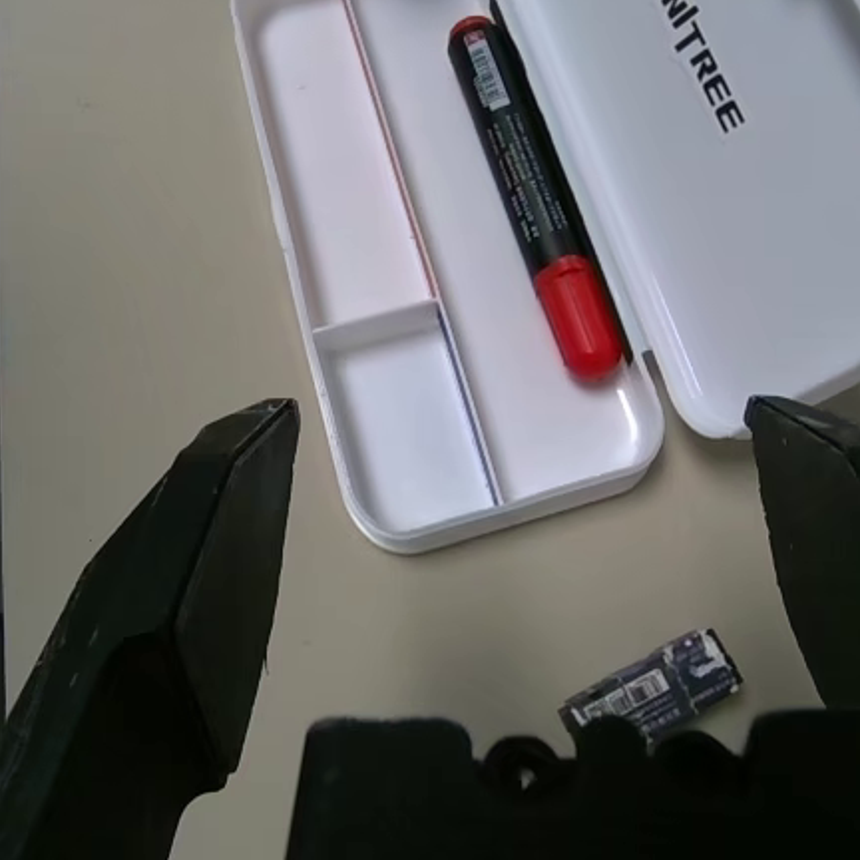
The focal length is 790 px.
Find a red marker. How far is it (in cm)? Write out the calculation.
Location: (528, 184)
Edge pixels: (507, 210), (563, 189)
Size in the image = √((563 − 507)² + (210 − 189)²) = 60 px
Actual size ≈ 1.7 cm
Depth = focal length × actual size ÷ size in the image = 790 × 1.7 ÷ 60 = 22.4 cm
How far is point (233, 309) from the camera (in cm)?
23.1
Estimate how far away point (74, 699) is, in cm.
6.7
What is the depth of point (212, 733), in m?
0.084
